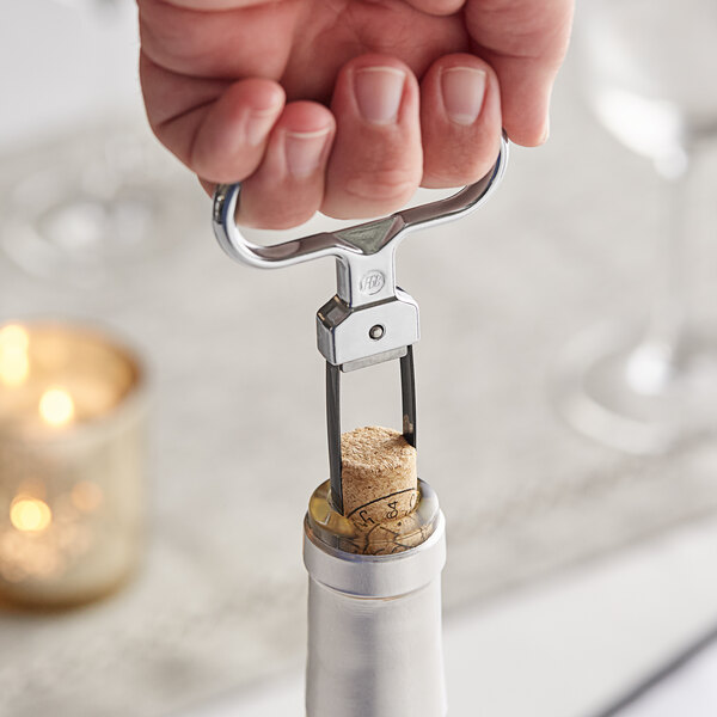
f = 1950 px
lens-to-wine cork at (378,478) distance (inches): 15
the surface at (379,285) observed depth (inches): 14
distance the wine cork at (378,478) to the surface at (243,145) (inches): 3
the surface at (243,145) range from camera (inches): 14
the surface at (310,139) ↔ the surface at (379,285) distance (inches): 1
